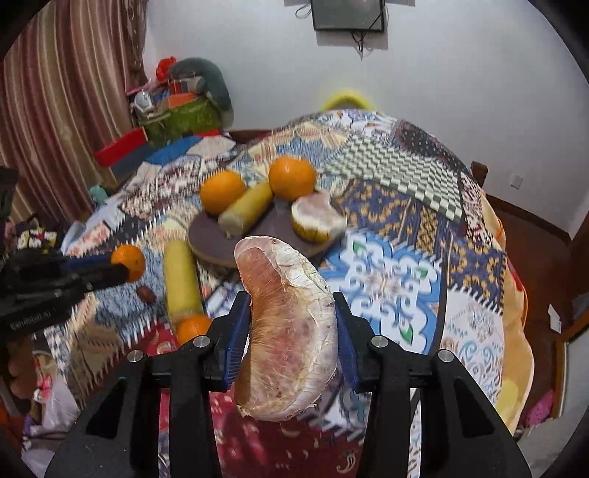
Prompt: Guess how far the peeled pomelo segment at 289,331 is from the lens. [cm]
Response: 9.3

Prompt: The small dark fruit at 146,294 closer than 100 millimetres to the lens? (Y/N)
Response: N

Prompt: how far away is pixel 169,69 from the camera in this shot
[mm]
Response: 1219

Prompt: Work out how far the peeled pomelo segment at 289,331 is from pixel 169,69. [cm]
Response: 203.7

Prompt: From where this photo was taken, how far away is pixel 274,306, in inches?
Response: 4.1

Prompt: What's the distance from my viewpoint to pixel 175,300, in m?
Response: 0.189

